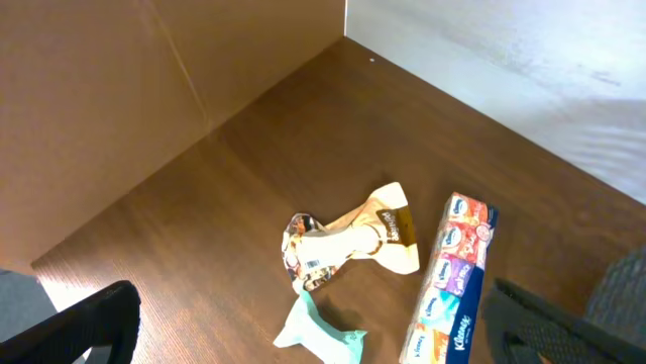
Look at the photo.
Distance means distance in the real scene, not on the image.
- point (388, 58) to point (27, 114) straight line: 67.9 centimetres.
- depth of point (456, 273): 46.5 centimetres.
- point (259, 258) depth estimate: 54.3 centimetres.
